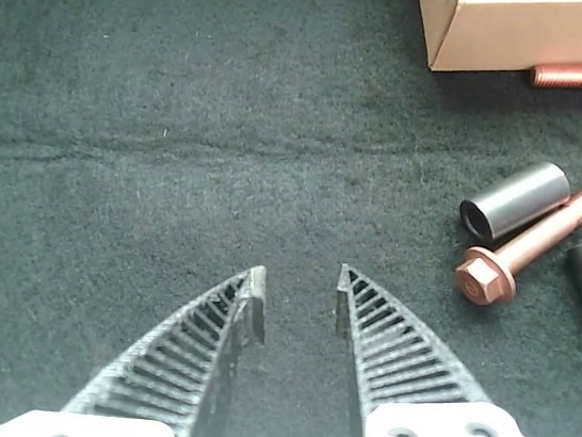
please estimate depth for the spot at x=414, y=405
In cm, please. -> Looking through the camera, the spot at x=414, y=405 is about 7.9 cm away.
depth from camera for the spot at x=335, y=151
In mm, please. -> The spot at x=335, y=151 has a depth from the camera of 178 mm.
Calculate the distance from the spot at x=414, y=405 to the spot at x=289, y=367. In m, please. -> The real-world distance between the spot at x=414, y=405 and the spot at x=289, y=367 is approximately 0.078 m.
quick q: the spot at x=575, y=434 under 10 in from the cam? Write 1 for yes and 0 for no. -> 1
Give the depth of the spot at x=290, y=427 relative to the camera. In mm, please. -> From where the picture was taken, the spot at x=290, y=427 is about 146 mm away.
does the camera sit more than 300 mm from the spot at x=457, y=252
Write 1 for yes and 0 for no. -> 0
